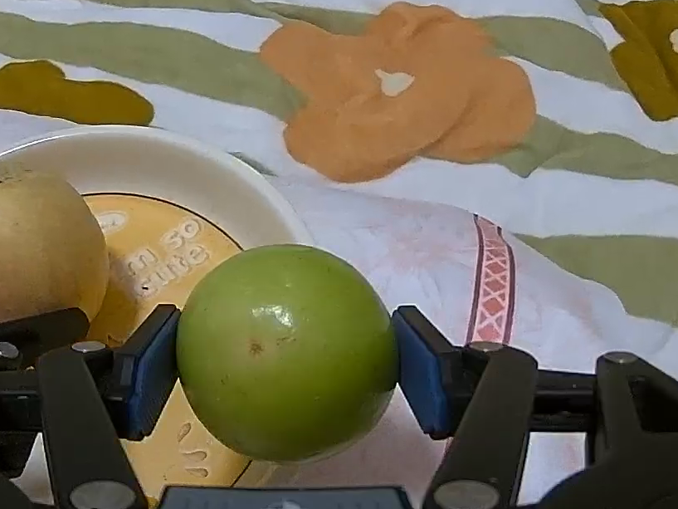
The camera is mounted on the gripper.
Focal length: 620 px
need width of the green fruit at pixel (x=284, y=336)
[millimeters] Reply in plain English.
Around 43 millimeters, I'd say.
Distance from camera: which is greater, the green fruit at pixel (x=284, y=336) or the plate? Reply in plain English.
I'd go with the plate.
